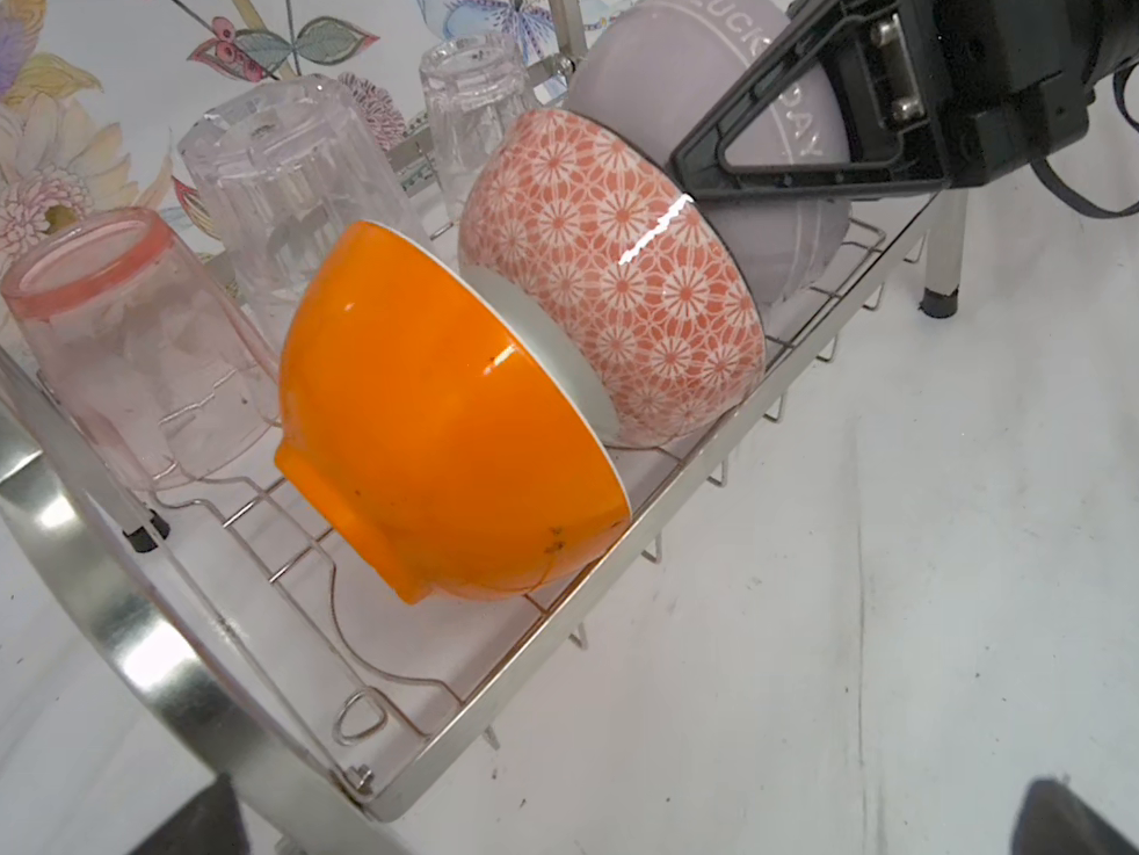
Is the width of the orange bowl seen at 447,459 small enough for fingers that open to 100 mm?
Yes
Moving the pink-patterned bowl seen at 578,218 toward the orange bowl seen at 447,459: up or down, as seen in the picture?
Down
